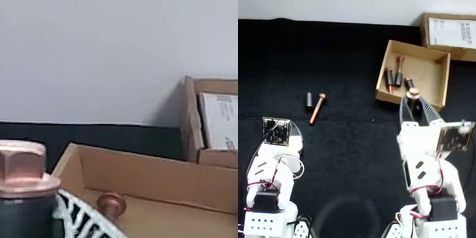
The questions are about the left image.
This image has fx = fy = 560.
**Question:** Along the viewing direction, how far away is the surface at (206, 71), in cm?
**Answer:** 61.3 centimeters

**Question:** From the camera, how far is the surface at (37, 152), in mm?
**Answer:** 127 millimeters

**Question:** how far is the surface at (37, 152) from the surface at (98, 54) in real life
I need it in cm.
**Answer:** 48.2 centimeters

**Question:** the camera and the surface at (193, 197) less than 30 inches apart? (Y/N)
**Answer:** Y

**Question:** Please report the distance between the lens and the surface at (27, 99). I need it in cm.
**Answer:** 62.8 centimeters

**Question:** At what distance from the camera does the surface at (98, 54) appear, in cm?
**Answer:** 60.2 centimeters

